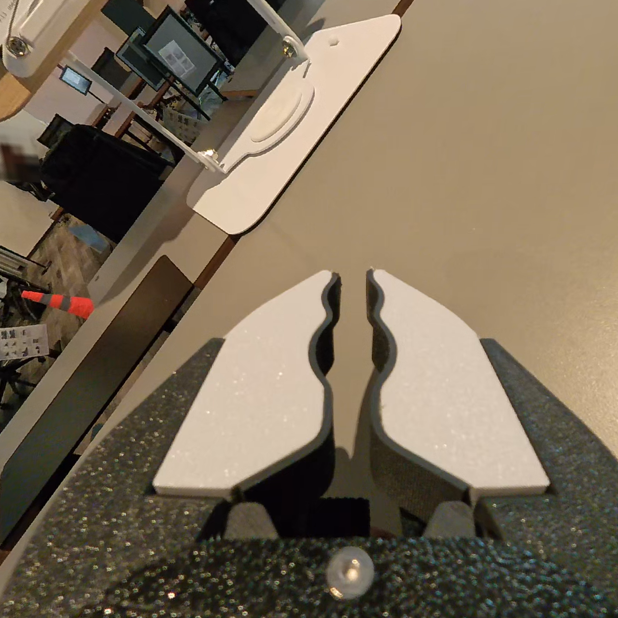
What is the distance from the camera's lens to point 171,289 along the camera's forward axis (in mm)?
353

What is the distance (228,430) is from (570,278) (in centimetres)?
13.2

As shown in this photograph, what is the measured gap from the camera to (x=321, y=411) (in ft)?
0.253

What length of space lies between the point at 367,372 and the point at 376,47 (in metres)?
0.274

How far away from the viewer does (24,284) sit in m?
5.423

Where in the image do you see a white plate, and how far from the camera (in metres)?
(292, 127), 0.331 metres

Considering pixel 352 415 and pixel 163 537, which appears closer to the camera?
pixel 163 537

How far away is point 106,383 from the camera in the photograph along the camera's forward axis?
1.145 feet

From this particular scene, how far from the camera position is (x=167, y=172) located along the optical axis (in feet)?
7.947

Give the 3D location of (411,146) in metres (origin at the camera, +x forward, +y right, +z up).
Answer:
(0.230, 0.063, 0.098)

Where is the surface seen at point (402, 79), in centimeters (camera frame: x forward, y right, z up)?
(26.8, 6.8, 16.2)

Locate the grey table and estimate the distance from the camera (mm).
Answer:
(593, 147), 151 mm

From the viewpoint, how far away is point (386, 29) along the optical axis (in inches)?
12.24

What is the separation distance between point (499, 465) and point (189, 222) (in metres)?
0.382

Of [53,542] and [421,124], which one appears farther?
[421,124]

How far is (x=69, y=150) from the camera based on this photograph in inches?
107.36

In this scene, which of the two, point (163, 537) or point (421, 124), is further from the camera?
point (421, 124)

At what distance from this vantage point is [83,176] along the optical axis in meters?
2.312

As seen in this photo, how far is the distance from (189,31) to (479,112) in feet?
7.409
